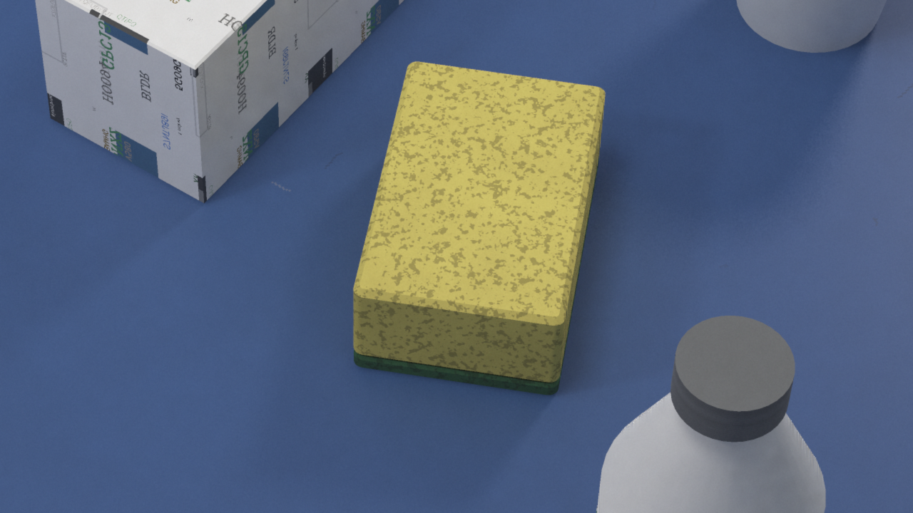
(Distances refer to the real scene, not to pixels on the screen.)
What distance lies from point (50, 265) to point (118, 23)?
0.286ft

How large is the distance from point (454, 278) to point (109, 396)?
0.12 meters

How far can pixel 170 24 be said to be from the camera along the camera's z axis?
2.989 feet

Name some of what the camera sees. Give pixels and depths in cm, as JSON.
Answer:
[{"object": "sponge", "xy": [478, 229], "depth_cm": 89.6}]

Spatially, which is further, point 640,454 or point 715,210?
point 715,210

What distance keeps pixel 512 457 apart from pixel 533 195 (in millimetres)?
87

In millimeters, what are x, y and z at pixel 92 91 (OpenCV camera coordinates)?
(-125, -57, 946)

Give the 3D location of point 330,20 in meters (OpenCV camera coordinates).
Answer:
(-0.044, -0.083, 0.970)

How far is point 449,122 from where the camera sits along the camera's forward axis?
3.036 feet

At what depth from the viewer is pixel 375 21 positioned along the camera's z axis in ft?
3.29

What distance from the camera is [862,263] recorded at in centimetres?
94.3

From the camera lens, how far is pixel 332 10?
968mm

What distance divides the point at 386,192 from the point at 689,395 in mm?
243

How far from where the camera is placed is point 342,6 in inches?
38.31

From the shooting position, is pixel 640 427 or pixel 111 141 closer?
pixel 640 427

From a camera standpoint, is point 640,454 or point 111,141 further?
point 111,141

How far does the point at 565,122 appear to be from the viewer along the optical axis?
927mm

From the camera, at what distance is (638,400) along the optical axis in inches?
35.59
